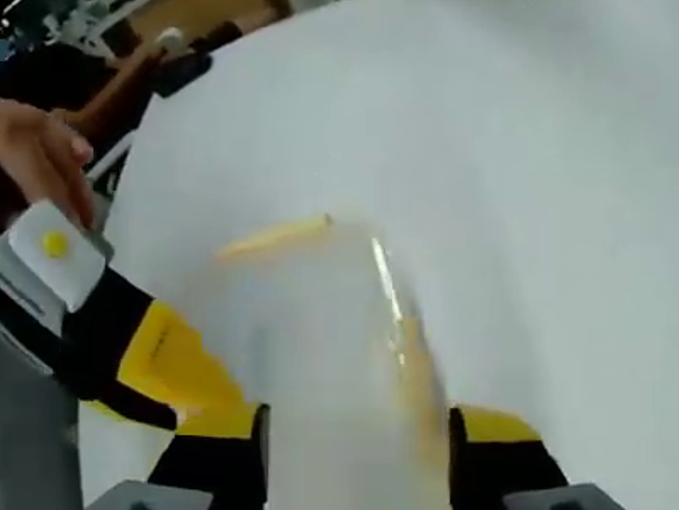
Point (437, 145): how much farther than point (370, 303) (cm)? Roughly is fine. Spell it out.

four centimetres

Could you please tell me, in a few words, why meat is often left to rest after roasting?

So it stays juicy

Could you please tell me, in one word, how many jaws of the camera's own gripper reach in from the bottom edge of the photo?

Two

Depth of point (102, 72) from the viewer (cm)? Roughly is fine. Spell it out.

sixty-nine centimetres

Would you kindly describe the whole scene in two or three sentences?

A gripper with black and yellow jaws is held over a white table, where there are blurry yellowish items and something shiny and see-through. On the left, a hand is next to another black, yellow and grey device. Part of a person and some clutter can be seen in the background at the top left.

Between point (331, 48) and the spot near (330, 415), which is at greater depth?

point (331, 48)

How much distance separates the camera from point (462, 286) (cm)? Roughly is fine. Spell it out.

twenty-one centimetres

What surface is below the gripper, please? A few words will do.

A smooth white tabletop

